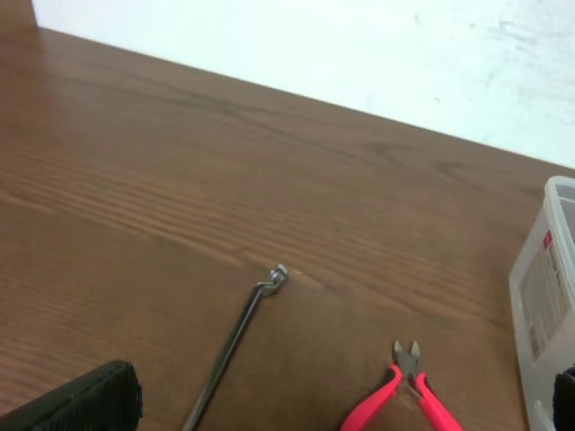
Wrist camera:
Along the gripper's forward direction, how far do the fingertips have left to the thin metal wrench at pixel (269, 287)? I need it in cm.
about 19.6 centimetres
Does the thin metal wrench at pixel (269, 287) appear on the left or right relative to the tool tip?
left
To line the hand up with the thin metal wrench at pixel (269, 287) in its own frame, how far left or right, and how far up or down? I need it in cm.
left: 5.9 centimetres, then down: 9.9 centimetres
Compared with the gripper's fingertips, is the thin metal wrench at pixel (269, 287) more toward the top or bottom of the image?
top
